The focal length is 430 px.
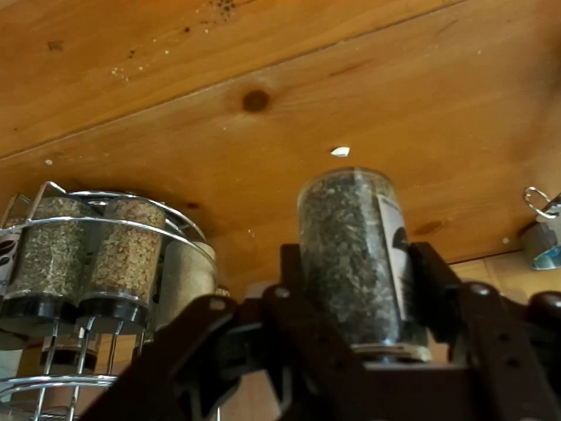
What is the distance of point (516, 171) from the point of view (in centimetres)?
34.1

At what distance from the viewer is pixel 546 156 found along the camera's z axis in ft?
1.077

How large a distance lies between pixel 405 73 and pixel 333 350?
0.682 ft

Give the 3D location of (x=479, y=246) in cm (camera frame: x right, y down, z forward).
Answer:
(20.3, 3.7, 43.9)

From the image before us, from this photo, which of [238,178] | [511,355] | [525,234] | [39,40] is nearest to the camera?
[511,355]

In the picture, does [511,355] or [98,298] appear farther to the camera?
[98,298]

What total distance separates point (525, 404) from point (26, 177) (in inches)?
13.13

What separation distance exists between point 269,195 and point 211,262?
0.231ft

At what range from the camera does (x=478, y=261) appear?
1.492 feet

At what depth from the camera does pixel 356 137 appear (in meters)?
0.298

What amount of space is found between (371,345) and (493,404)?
0.055 meters

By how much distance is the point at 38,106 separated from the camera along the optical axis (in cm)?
26.0

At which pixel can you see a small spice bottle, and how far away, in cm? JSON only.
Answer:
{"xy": [343, 227], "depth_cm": 15.2}

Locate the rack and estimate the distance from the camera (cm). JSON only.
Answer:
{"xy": [127, 223], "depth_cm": 28.6}

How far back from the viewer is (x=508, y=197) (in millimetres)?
370

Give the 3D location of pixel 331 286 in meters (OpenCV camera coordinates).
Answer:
(0.017, 0.025, 0.143)

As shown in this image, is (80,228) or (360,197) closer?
(360,197)

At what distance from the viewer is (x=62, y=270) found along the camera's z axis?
278mm

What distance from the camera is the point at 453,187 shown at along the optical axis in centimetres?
35.4
